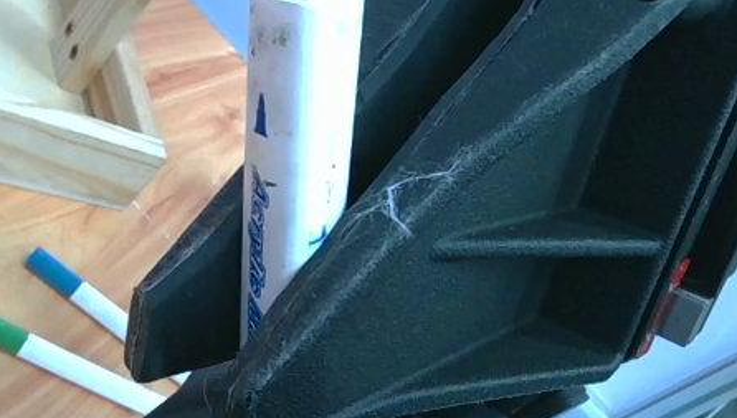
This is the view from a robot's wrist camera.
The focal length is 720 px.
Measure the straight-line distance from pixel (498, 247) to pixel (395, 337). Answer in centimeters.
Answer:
Roughly 1.9 cm
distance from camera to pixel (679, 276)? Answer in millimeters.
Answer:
Roughly 131 mm
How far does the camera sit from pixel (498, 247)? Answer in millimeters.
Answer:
Roughly 99 mm
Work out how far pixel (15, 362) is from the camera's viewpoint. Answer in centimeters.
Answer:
Roughly 31.9 cm
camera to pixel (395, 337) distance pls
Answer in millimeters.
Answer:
Roughly 92 mm
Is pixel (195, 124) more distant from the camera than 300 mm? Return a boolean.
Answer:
True
